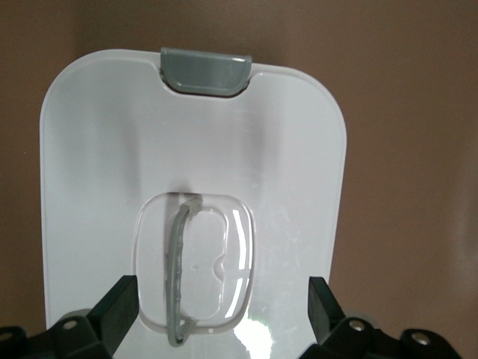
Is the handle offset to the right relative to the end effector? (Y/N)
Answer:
N
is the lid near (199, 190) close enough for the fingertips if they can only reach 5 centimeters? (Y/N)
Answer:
N
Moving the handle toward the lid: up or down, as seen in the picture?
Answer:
up
